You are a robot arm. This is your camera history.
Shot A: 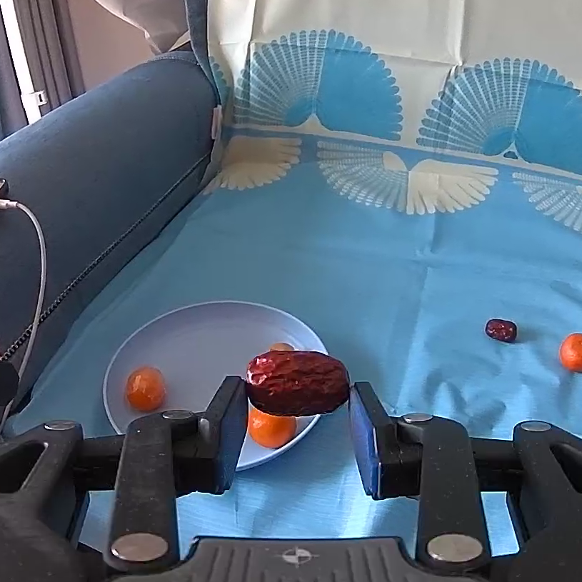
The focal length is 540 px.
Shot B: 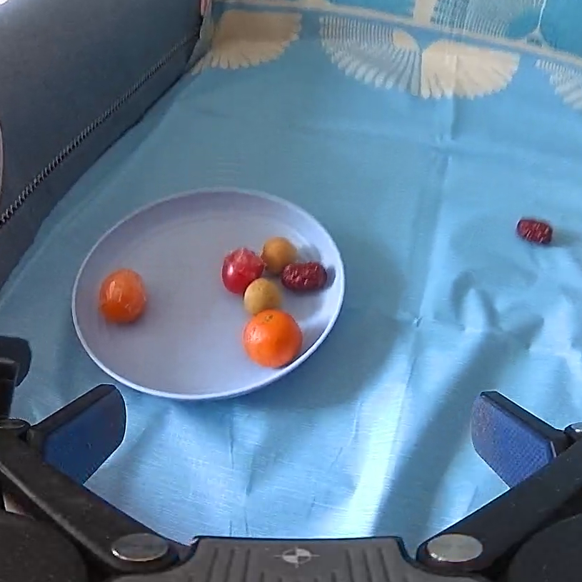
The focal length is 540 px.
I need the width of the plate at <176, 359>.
around 8 inches
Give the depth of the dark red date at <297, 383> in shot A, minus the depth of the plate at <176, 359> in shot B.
-9 inches
